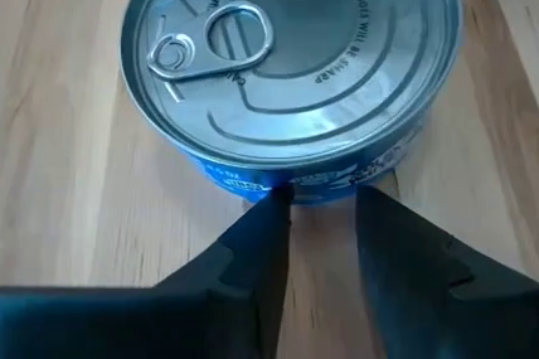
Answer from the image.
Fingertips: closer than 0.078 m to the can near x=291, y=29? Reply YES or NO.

YES

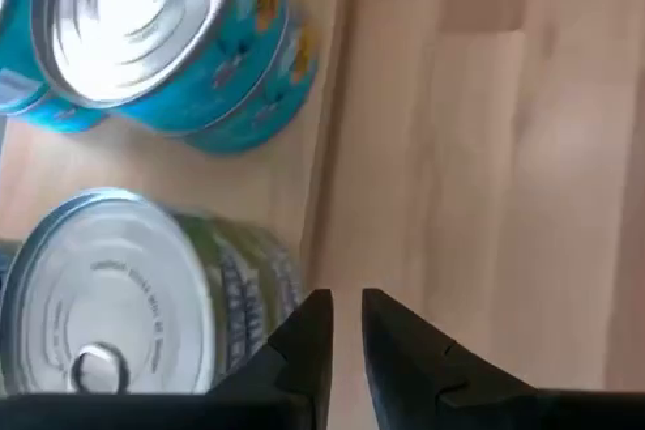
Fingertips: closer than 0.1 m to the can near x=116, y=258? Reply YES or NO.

YES

